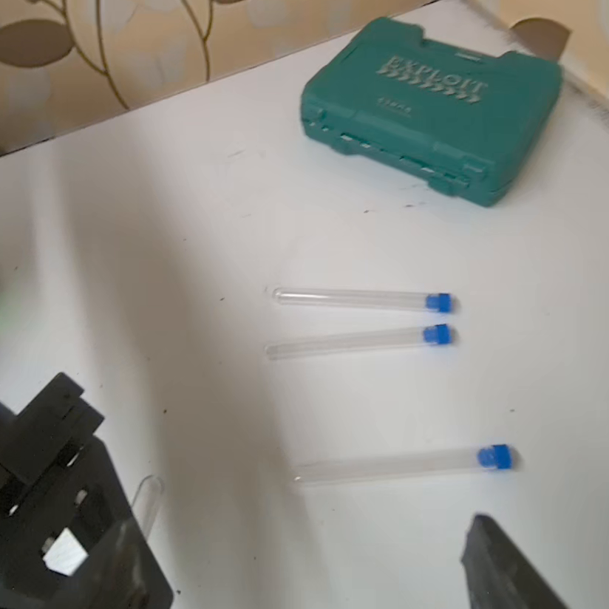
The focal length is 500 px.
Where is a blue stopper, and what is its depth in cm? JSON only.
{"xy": [495, 457], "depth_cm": 37.0}
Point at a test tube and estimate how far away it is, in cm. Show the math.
Position in the image: (436, 334)
Endpoints: (265, 350), (452, 333)
Size in pixels = √((452 − 265)² + (350 − 333)²) = 188 px
Physical size ≈ 16.3 cm
Depth = focal length × physical size / size in pixels = 500 × 16.3 / 188 = 43.4 cm
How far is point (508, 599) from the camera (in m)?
0.076
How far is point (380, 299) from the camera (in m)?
0.461
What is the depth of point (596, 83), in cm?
61.7
